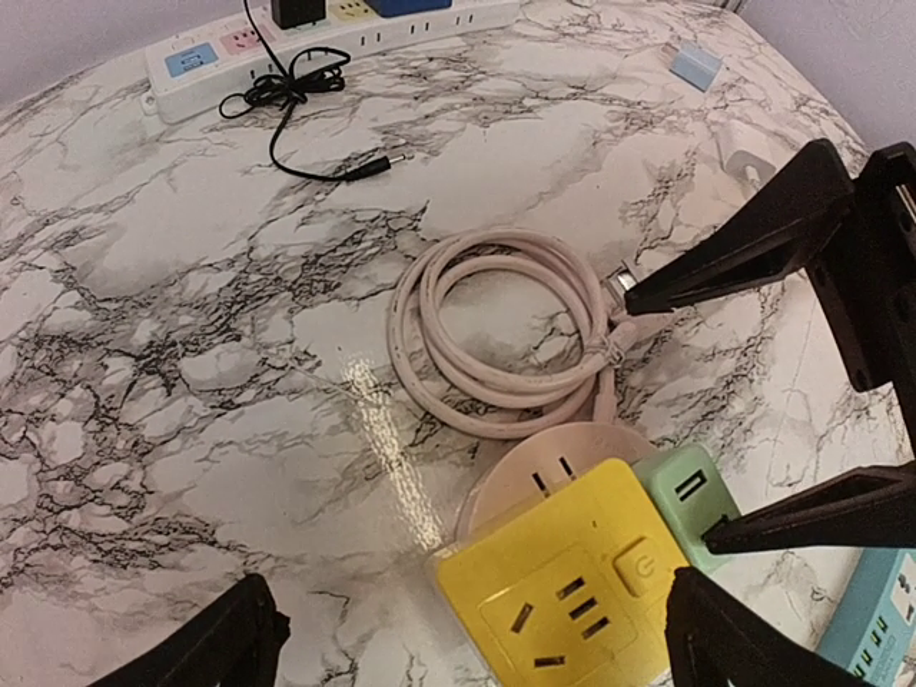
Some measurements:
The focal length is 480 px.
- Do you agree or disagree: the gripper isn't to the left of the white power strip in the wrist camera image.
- agree
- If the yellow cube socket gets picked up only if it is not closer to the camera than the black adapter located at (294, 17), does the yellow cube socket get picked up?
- no
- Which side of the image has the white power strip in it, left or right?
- left
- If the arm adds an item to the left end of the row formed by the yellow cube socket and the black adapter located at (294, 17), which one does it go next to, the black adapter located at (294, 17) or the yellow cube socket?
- the black adapter
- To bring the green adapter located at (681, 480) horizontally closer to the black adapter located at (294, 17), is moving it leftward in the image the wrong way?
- no
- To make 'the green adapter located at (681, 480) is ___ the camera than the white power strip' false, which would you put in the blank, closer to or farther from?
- farther from
